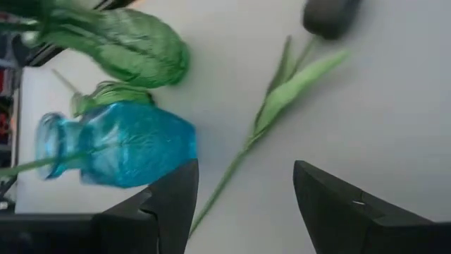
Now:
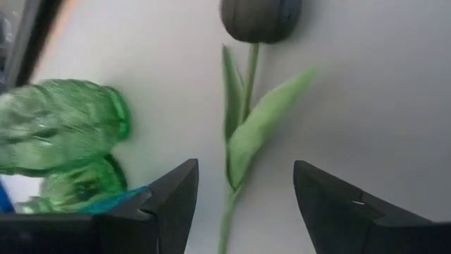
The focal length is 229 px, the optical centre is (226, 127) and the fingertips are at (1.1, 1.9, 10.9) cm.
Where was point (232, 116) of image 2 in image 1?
[279, 77]
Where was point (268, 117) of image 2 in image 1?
[307, 78]
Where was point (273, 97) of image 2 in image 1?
[316, 65]
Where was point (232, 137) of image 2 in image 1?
[273, 91]
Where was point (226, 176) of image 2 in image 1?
[254, 122]
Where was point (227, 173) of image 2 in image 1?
[256, 119]
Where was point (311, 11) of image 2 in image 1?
[365, 15]
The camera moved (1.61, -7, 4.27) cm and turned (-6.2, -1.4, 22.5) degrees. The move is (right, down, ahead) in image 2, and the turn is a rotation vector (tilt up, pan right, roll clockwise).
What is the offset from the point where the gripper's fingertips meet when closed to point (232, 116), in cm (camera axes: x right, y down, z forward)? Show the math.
Match in image 1: (279, 77)
Lens distortion: small
Without the rotation = (279, 77) rotated by (6.2, 1.4, -22.5) degrees = (258, 32)
Shift in y = 32 - 116 = -84 px
Pixels from centre = 32 - 127 = -95 px
Depth = (focal length · move down - pixels from centre · move ahead) / shift = (229 · (-7) - (-95) · 4.27) / (-84) = (-1603 - (-405.65)) / (-84) = -1197.35 / (-84) = 14.3 cm
Right of the camera = (x - centre x) · depth / focal length = (232 - 226) · 14.3 / 229 = 0.4 cm
Down from the camera = (y - centre y) · depth / focal length = (116 - 127) · 14.3 / 229 = -0.7 cm
From the fingertips = (right, down, depth) - fingertips = (0.4, -0.7, 14.3) - (1.1, 1.9, 10.9) = (-0.7, -2.6, 3.4) cm
Between the fingers? no
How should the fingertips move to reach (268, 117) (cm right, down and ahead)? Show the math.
Match in image 1: (307, 78)
Lens distortion: small
Without the rotation = (307, 78) rotated by (6.2, 1.4, -22.5) degrees = (285, 21)
Shift in y = 21 - 117 = -96 px
Pixels from centre = 21 - 127 = -106 px
Depth = (focal length · move down - pixels from centre · move ahead) / shift = (229 · (-7) - (-106) · 4.27) / (-96) = (-1603 - (-452.62)) / (-96) = -1150.38 / (-96) = 12.0 cm
Right of the camera = (x - centre x) · depth / focal length = (268 - 226) · 12.0 / 229 = 2.2 cm
Down from the camera = (y - centre y) · depth / focal length = (117 - 127) · 12.0 / 229 = -0.5 cm
From the fingertips = (right, down, depth) - fingertips = (2.2, -0.5, 12.0) - (1.1, 1.9, 10.9) = (1.1, -2.4, 1.1) cm
Between the fingers? no
